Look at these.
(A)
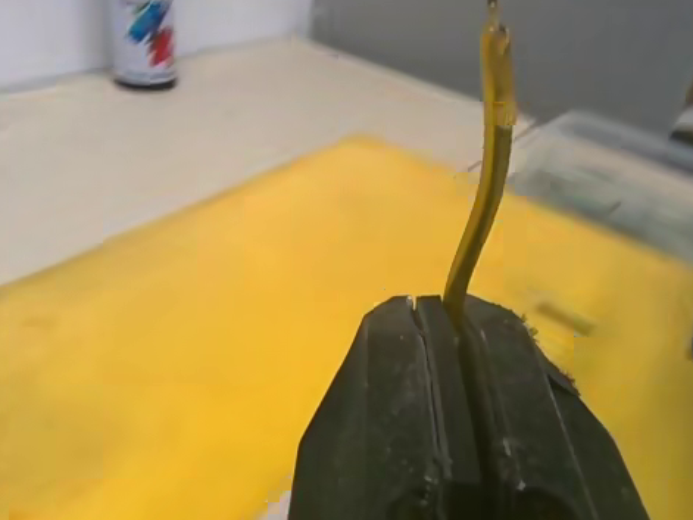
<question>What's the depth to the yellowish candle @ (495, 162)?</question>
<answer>roughly 8.0 centimetres</answer>
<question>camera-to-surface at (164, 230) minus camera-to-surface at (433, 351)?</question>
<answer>roughly 29.9 centimetres</answer>
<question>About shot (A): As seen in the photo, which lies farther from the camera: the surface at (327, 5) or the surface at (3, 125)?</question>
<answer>the surface at (327, 5)</answer>
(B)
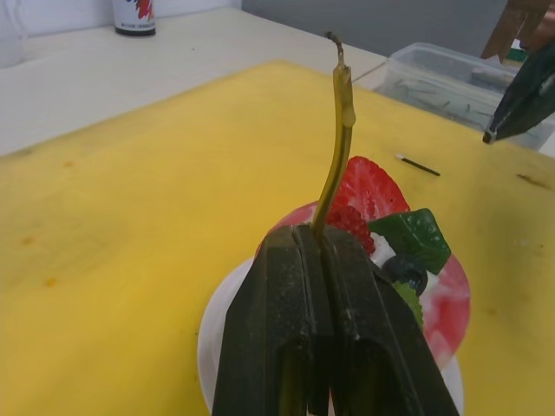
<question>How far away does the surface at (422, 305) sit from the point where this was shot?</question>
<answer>roughly 11.6 centimetres</answer>
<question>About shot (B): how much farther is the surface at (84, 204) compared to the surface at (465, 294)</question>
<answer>roughly 9.6 centimetres</answer>
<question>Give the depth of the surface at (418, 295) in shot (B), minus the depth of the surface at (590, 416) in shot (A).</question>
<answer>4.9 centimetres</answer>
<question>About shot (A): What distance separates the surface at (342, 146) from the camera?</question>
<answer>roughly 51.0 centimetres</answer>
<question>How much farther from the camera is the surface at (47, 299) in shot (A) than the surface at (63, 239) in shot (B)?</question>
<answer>10.9 centimetres</answer>
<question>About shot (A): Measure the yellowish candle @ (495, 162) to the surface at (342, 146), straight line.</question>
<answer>roughly 43.9 centimetres</answer>
